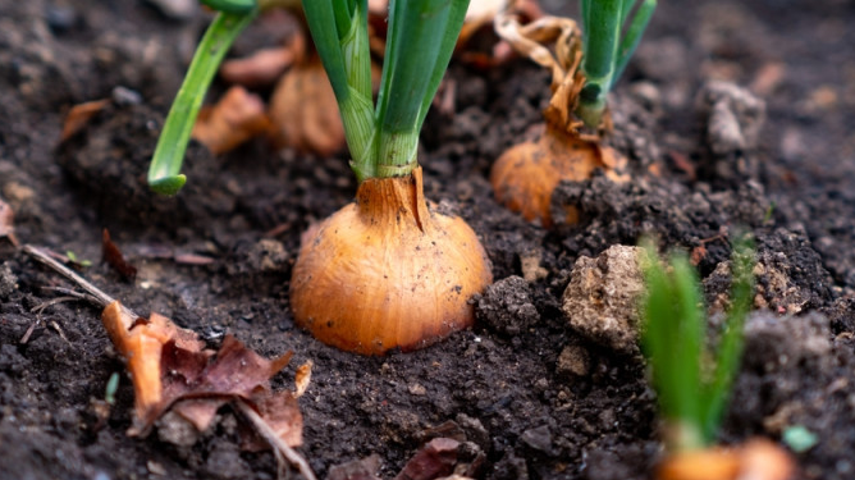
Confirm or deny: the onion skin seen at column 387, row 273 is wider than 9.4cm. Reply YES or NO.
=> NO
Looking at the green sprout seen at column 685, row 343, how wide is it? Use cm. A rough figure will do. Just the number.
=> 2
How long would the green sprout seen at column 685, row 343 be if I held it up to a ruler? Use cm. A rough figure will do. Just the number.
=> 4
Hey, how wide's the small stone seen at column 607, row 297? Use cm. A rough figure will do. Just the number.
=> 3
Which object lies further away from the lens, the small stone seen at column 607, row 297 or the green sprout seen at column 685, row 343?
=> small stone
